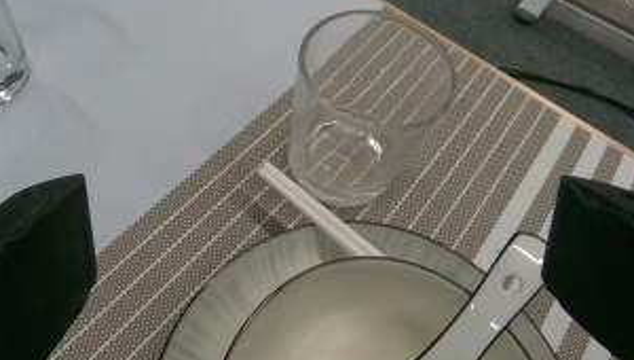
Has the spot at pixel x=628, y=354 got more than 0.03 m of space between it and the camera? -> Yes.
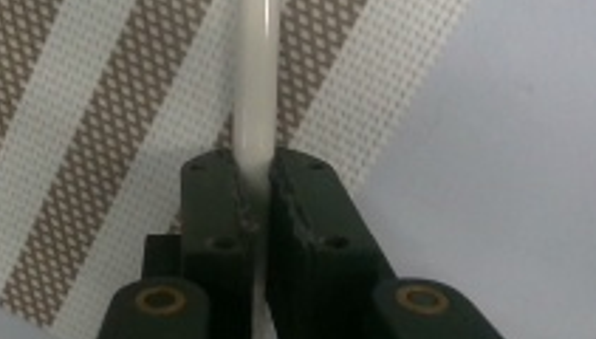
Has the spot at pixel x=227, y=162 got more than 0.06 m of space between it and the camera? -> Yes.
